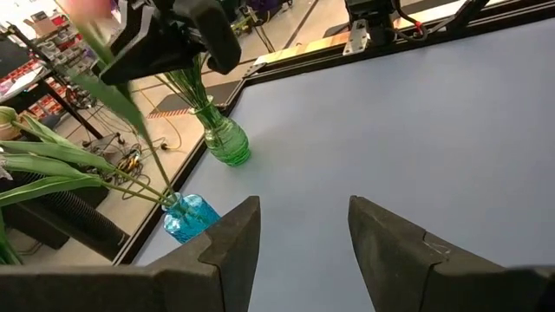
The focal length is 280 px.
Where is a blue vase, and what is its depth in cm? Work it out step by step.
Location: (188, 215)
Edge pixels: (168, 233), (204, 199)
Apparent size = sqrt((204 - 168)^2 + (233 - 199)^2) = 50 px
Real size: about 6.2 cm
Distance from the camera = focal length * real size / apparent size = 280 * 6.2 / 50 = 34.7 cm
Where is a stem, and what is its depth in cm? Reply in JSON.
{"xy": [130, 109], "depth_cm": 26.7}
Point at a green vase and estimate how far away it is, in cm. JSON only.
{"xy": [227, 142], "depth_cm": 51.1}
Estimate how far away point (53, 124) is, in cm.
316.5
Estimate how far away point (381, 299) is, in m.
0.080
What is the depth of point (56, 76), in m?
2.871
